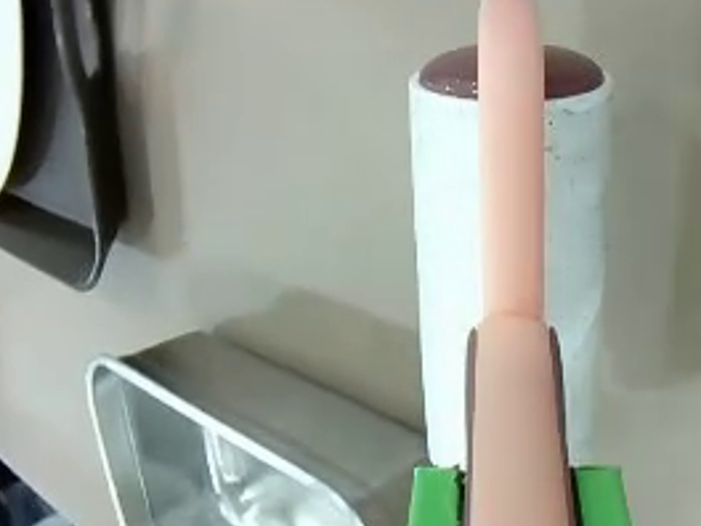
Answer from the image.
1. Is the roller less than 7.4 cm from the camera? Write 1 for yes and 0 for no. If it isn't there, say 'skip'.
0
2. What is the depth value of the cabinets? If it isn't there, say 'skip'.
skip
3. Roughly how far is the spot at pixel (184, 14) from the spot at pixel (104, 394) in the actual scene?
About 16.5 cm apart.
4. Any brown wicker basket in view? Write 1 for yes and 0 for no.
0
